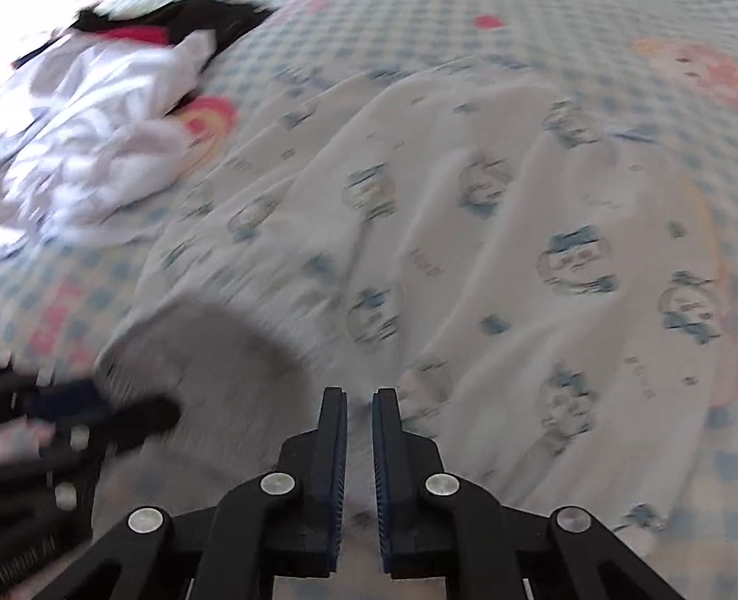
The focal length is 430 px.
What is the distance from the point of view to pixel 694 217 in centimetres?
21.3

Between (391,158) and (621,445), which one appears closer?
(621,445)

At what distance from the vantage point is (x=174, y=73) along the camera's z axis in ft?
1.144

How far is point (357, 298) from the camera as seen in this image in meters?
0.195

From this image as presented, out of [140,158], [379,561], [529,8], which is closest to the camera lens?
[379,561]

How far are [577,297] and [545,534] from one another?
136mm

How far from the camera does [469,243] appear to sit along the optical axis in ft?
0.671

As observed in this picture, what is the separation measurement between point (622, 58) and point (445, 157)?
0.932 feet

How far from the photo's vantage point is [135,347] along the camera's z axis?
15.3 cm

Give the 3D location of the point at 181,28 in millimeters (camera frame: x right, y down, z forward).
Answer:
(-263, -383, 470)

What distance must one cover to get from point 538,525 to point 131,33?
2.106ft

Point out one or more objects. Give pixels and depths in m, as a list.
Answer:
- shorts (496, 256): 0.198 m

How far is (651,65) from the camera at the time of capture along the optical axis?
1.027 feet

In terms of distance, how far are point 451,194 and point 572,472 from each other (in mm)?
146

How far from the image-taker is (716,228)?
0.207m

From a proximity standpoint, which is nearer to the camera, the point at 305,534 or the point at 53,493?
the point at 305,534

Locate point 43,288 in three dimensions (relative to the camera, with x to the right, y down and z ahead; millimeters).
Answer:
(-237, -7, 245)

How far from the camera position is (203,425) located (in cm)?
15.3
